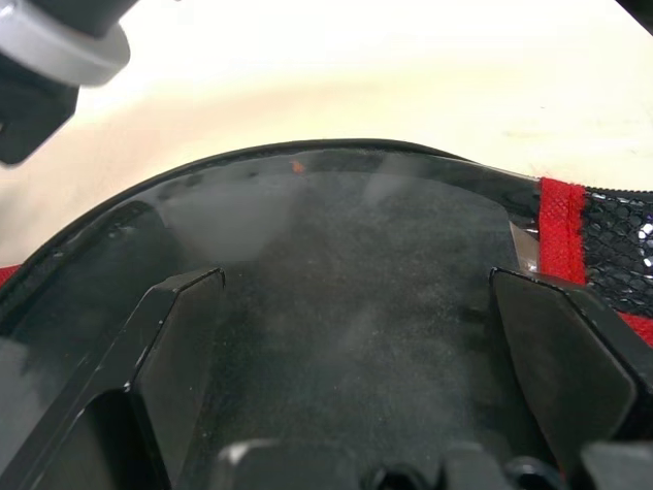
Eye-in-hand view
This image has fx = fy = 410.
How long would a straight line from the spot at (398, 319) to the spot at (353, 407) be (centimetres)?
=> 2.5 centimetres
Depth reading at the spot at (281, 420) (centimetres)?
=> 9.1 centimetres
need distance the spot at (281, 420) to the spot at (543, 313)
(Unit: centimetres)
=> 6.0 centimetres
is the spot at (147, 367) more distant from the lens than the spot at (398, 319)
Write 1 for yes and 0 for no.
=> 0
